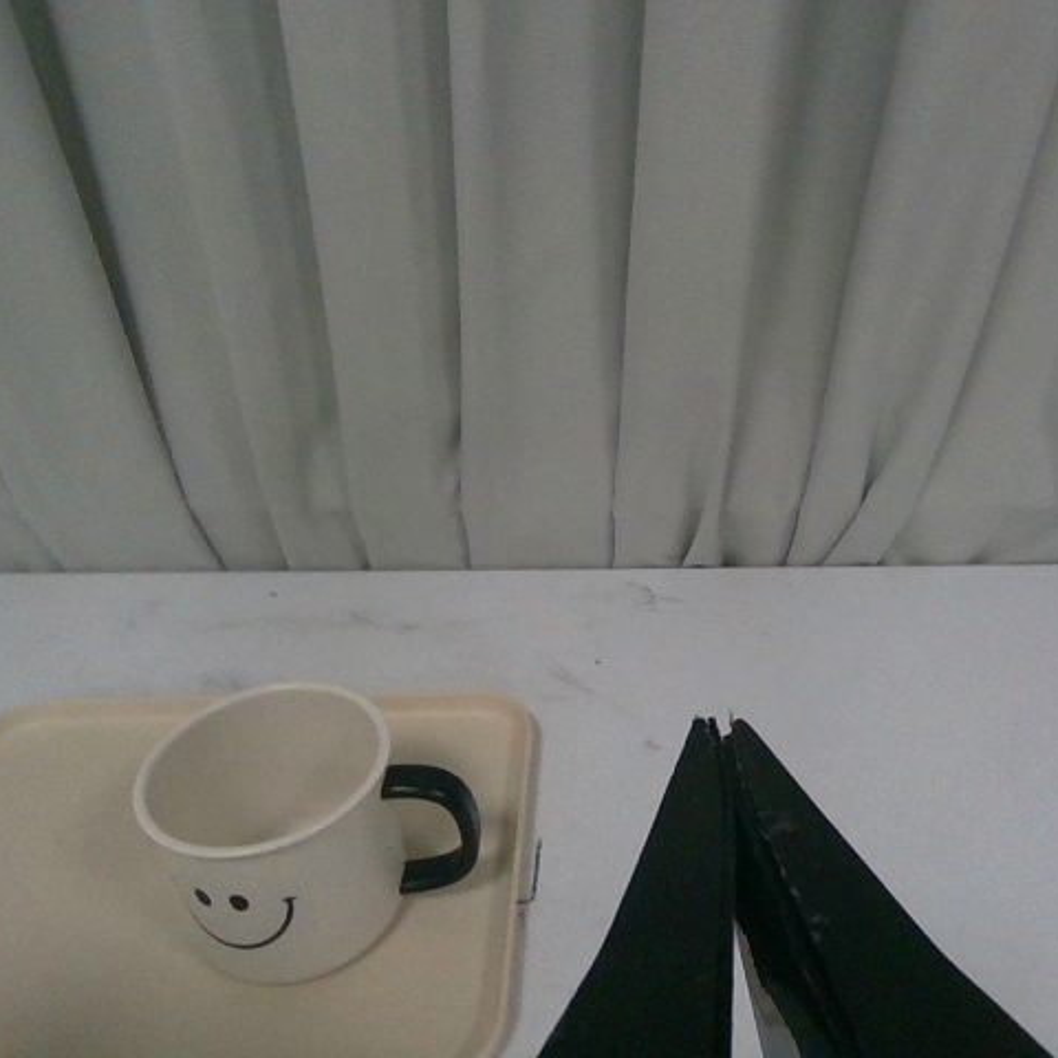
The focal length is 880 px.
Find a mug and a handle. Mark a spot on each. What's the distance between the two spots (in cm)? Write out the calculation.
Mug: at (311, 836), depth ≈ 30.4 cm
Handle: at (408, 781), depth ≈ 34.0 cm
Gap across the image ≈ 2.7 cm
Depth gap = 34.0 - 30.4 = 3.6 cm
Straight-line distance = sqrt(gap across the image^2 + depth gap^2) = sqrt(2.7^2 + 3.6^2) = 4.5 cm
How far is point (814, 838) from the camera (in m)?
0.08
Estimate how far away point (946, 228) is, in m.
0.47
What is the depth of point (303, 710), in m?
0.38
